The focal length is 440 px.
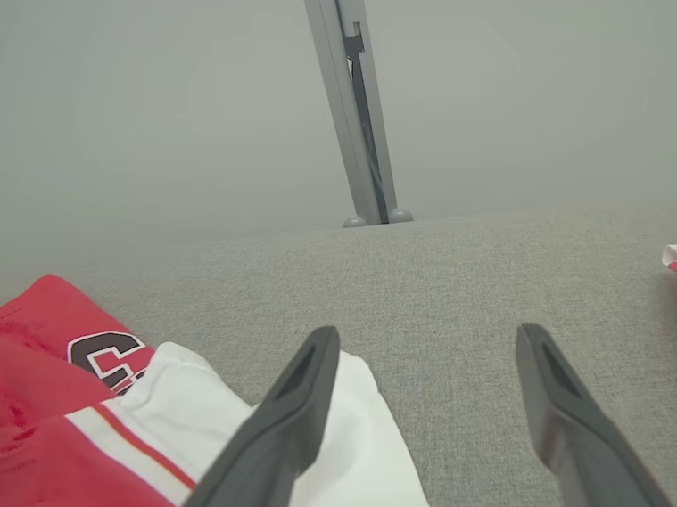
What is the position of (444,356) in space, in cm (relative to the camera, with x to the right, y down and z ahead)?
(5.6, 5.5, 22.7)

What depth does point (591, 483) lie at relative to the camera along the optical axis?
0.06 m

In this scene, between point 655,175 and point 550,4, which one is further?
point 655,175

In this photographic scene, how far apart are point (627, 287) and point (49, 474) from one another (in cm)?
29.3

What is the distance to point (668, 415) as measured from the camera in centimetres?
16.5

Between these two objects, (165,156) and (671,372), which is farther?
(165,156)

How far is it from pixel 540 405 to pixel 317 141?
0.62 meters

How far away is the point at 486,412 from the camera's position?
0.19 metres

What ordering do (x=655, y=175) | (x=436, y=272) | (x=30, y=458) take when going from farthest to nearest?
(x=655, y=175) → (x=436, y=272) → (x=30, y=458)

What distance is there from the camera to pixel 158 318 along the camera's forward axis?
1.067 feet

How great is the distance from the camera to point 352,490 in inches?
6.68

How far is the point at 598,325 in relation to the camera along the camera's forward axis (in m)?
0.22

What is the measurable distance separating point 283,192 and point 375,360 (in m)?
0.52

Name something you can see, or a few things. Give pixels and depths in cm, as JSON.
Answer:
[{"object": "grey post", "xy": [350, 85], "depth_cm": 63.0}, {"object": "white sleeve", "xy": [350, 468], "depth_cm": 17.8}]

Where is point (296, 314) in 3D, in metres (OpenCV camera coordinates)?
(-0.027, 0.039, 0.293)

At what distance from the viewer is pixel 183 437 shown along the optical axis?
17.8 cm

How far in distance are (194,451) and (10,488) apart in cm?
5.8

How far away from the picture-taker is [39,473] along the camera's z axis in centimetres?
16.1
